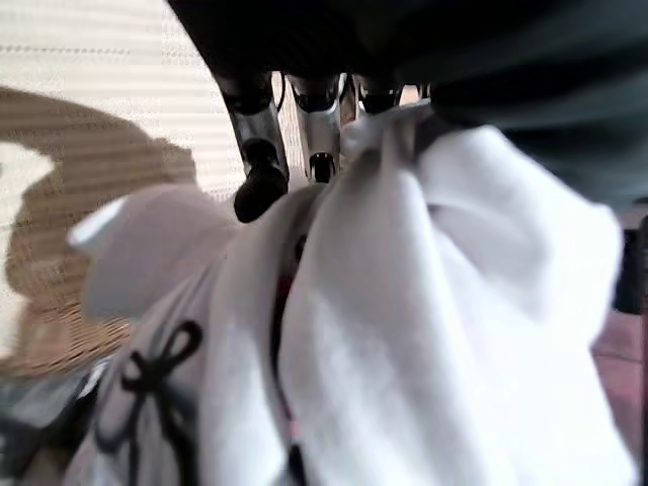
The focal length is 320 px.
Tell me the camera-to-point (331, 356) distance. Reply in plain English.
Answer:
Around 62 millimeters.
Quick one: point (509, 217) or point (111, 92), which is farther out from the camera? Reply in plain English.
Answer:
Probably point (111, 92).
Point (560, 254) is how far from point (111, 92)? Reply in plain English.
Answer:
About 330 millimeters, straight-line.
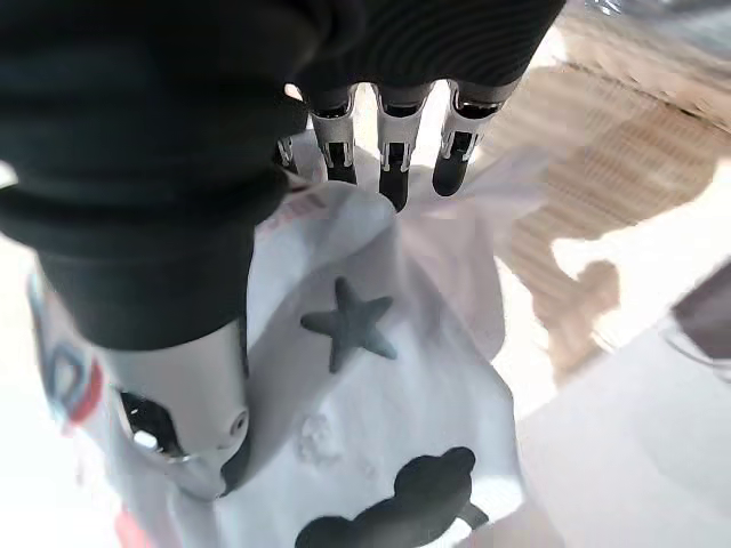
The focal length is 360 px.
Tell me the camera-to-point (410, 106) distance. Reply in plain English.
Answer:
Around 146 millimeters.
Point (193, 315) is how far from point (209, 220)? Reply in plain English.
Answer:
About 21 millimeters, straight-line.
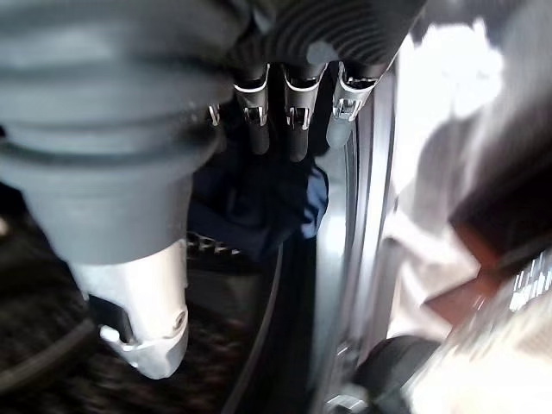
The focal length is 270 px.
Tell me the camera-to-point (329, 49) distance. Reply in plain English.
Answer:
Around 69 millimeters.
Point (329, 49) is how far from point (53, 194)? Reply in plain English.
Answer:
About 71 millimeters, straight-line.
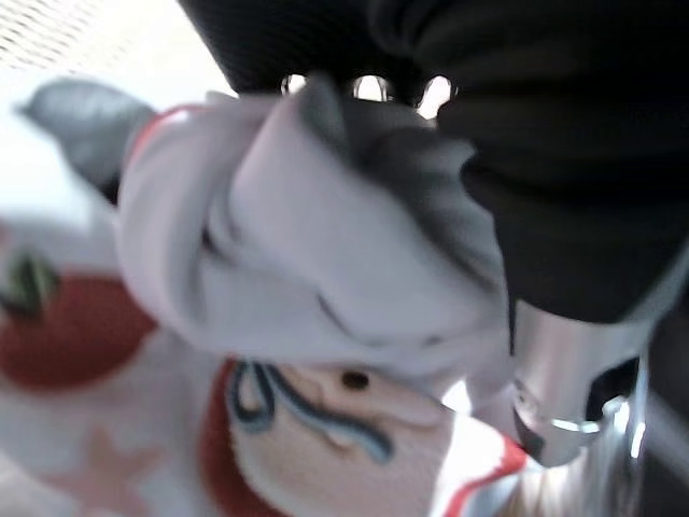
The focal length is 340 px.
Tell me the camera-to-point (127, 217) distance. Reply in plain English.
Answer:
Around 91 millimeters.
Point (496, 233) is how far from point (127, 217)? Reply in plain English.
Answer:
About 93 millimeters, straight-line.
